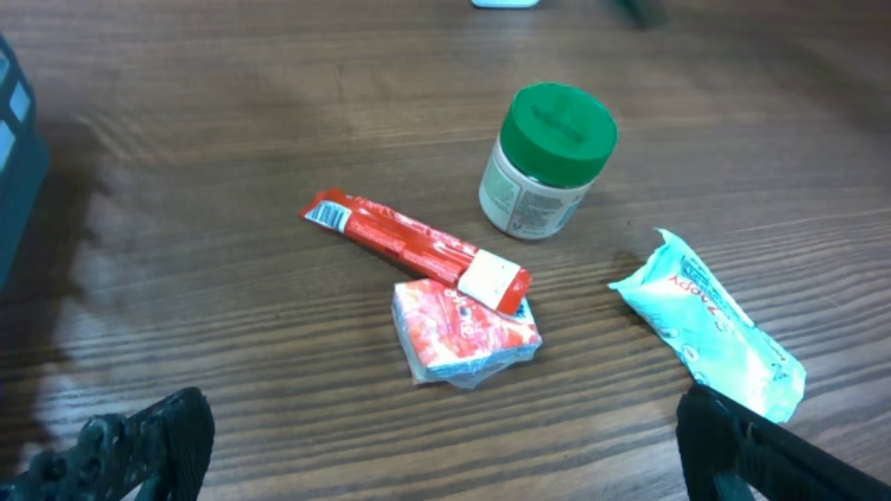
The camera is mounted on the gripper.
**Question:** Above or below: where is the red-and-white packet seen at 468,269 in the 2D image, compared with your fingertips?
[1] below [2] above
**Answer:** 2

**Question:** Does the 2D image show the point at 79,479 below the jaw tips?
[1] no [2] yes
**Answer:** 2

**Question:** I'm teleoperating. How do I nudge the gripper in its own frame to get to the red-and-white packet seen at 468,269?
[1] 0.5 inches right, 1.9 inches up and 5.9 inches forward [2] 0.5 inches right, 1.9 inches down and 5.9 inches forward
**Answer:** 2

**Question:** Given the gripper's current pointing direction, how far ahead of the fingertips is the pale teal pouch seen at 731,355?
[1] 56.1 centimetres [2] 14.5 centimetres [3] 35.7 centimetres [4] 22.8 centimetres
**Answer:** 2

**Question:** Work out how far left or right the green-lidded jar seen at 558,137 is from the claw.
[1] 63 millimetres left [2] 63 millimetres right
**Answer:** 2

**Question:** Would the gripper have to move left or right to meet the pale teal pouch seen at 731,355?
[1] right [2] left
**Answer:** 1

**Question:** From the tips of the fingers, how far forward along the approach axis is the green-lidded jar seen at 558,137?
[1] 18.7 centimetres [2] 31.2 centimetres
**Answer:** 1

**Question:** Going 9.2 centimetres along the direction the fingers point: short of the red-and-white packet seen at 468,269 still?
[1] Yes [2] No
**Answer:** 1

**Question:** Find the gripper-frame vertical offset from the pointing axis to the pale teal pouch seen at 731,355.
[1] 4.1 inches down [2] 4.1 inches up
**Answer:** 1

